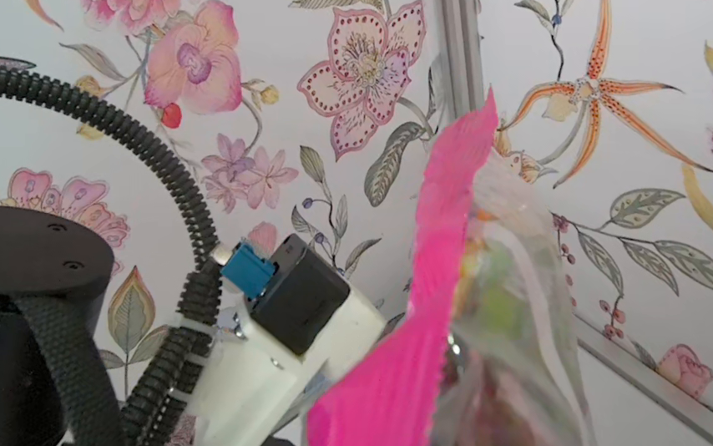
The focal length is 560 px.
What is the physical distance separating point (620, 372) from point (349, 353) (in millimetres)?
509

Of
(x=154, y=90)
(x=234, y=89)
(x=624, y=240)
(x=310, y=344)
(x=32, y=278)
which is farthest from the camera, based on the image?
(x=624, y=240)

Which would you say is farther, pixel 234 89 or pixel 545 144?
pixel 545 144

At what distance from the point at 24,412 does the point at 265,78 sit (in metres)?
0.400

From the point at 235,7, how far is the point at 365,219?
0.905 ft

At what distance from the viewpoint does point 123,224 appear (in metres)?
0.511

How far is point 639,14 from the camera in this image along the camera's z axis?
0.437m

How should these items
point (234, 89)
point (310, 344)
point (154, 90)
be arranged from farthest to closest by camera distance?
point (234, 89) → point (154, 90) → point (310, 344)

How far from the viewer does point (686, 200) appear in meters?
0.489

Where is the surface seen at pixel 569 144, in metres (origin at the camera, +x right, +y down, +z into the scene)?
(0.224, -0.079, 0.571)

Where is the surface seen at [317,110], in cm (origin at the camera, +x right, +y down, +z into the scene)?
(-3.8, -11.0, 56.5)

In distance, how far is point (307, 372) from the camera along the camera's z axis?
0.685ft

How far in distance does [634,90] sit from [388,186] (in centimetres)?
28.6

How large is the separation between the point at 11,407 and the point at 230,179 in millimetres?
400

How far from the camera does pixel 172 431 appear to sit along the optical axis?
0.680ft

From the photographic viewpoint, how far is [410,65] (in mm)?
603

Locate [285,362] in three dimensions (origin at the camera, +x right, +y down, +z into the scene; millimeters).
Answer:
(-25, 45, 209)

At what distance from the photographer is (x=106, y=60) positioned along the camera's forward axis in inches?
17.55

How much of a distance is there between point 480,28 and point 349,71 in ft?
0.513

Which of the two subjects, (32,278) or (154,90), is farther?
(154,90)

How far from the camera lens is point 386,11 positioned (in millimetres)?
559

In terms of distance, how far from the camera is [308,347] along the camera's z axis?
0.210m

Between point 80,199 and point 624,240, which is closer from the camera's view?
point 80,199
